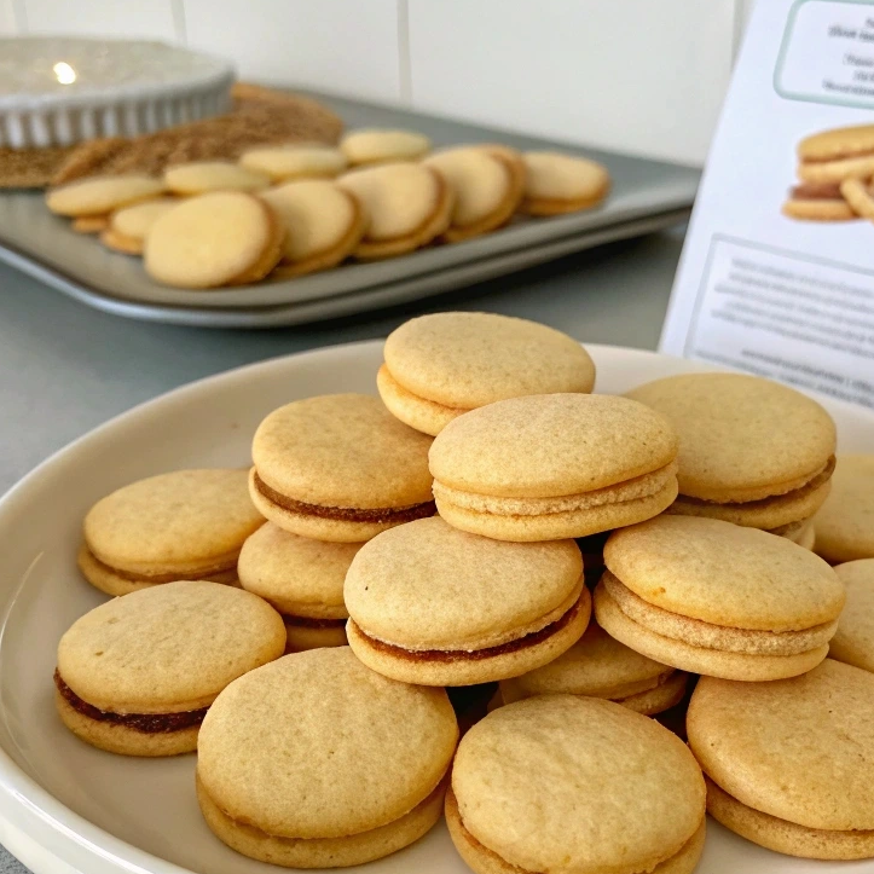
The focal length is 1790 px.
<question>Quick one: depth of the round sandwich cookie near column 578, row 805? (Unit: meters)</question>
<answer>0.368 meters</answer>
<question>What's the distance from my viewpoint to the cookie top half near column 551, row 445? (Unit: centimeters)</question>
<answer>40.8 centimeters</answer>
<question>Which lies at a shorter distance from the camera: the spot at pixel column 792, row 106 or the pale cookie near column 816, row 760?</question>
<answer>the pale cookie near column 816, row 760</answer>
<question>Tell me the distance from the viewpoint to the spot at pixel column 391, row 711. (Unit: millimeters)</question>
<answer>392 millimeters</answer>
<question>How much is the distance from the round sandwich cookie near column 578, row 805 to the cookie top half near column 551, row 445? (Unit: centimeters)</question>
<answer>8.4 centimeters</answer>
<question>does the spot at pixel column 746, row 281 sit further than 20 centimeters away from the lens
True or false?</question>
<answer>true</answer>
